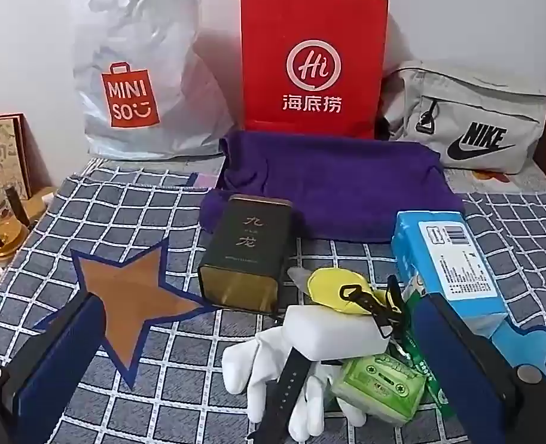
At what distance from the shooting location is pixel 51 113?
716mm

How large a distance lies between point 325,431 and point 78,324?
10.51 inches

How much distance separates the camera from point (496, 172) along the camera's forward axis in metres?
0.616

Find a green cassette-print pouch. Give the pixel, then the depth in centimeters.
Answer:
(380, 386), 27.9 centimeters

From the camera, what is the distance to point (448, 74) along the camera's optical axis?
540 mm

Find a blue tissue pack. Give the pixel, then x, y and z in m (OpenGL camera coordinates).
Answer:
(452, 260), at (0.193, -0.044, -0.361)

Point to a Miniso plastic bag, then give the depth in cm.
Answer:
(141, 63), 45.5 cm

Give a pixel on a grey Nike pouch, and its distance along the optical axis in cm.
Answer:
(464, 116), 55.8 cm

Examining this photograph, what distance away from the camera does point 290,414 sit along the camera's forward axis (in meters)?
0.276

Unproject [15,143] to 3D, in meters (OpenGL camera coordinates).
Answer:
(-0.619, 0.177, -0.711)

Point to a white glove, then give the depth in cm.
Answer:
(312, 410), 27.0 cm

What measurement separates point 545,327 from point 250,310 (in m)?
0.350

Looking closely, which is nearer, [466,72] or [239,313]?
[239,313]

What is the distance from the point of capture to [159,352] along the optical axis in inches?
13.00

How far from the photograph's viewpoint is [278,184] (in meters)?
0.548

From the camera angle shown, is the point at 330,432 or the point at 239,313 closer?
the point at 330,432

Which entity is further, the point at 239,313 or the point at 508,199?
the point at 508,199

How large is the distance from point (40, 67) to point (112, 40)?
36.8 cm

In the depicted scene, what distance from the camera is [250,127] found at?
62.2cm

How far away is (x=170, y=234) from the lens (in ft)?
1.520

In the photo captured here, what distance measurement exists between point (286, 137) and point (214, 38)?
24.0cm

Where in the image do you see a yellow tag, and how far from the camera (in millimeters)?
[335, 287], 306 millimeters

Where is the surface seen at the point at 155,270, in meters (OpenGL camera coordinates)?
(-0.136, -0.058, -0.412)
